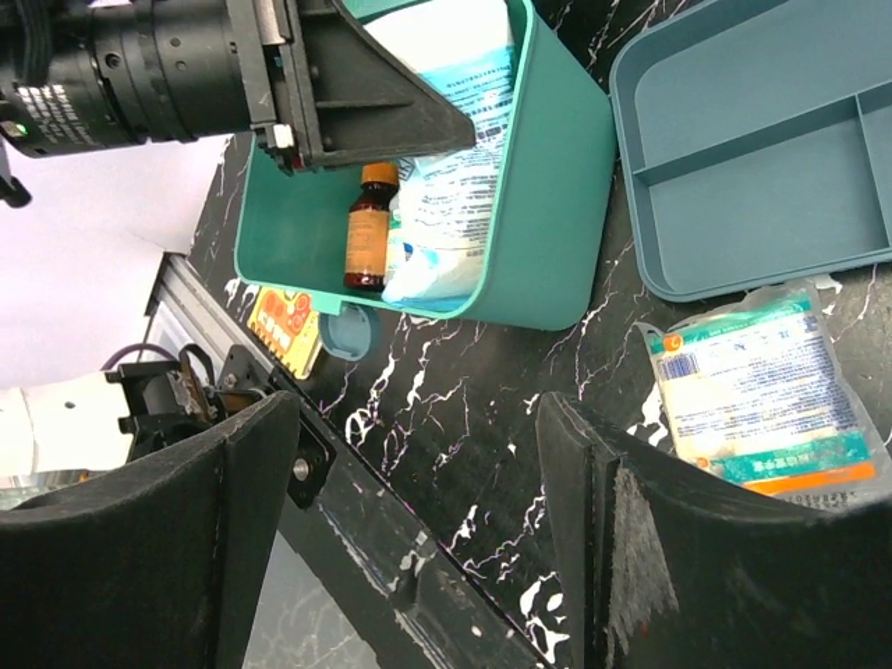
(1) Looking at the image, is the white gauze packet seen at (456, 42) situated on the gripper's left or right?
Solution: right
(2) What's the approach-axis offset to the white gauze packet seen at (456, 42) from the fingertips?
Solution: 0.181 m
